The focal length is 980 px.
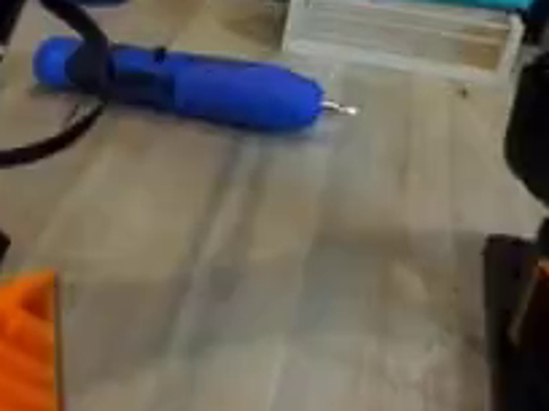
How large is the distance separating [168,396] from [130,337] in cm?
4.4

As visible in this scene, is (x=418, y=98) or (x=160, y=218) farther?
(x=418, y=98)

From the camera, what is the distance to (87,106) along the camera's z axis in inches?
27.39

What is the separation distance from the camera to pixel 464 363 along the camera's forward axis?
516 mm

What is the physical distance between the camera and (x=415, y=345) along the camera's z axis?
52.1 cm

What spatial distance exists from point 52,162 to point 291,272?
0.174 meters

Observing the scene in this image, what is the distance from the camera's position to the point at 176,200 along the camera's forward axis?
605mm

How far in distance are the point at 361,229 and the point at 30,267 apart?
208mm

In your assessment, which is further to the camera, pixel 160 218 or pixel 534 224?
pixel 534 224

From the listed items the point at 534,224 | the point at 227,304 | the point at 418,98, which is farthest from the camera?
the point at 418,98

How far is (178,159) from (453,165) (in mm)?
194

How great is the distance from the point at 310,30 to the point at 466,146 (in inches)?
7.38

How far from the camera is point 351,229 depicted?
0.612 m

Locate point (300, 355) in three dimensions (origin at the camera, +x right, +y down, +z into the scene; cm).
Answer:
(1.2, 7.4, 49.2)

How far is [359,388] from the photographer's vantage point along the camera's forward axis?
480 mm

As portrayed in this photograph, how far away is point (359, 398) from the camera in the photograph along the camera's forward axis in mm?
472

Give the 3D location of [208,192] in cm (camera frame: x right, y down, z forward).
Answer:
(-4.2, -0.8, 61.9)

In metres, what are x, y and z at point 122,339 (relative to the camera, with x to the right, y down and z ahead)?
(-0.074, 0.066, 0.472)

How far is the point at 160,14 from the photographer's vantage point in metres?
0.890

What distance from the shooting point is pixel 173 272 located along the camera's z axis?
53.3cm

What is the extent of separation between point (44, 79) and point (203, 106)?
117 millimetres

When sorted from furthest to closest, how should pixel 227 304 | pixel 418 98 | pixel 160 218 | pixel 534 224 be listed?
1. pixel 418 98
2. pixel 534 224
3. pixel 160 218
4. pixel 227 304
